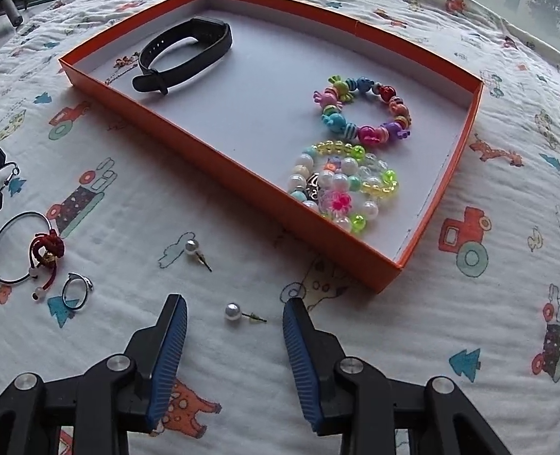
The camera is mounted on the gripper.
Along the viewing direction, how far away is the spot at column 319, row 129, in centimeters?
19.0 cm

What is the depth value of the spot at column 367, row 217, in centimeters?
15.2 cm

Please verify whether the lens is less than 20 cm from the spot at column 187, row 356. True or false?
true

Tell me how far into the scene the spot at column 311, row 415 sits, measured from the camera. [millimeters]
74 mm

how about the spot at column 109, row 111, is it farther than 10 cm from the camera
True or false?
true

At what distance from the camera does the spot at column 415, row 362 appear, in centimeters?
12.2 cm

